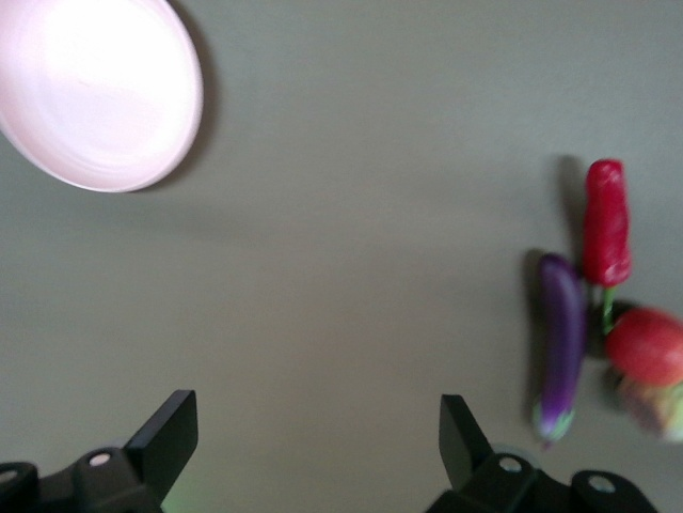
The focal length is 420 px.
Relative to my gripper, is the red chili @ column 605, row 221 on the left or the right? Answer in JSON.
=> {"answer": "right"}
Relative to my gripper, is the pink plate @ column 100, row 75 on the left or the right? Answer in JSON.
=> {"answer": "left"}
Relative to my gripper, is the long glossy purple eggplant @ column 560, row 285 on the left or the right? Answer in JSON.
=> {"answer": "right"}
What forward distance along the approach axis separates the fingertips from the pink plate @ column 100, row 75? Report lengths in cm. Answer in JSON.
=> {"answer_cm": 23.5}
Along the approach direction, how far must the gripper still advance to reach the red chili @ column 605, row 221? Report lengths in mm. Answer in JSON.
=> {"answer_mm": 216}
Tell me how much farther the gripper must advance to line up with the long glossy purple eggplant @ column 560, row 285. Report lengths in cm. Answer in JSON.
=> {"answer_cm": 23.3}
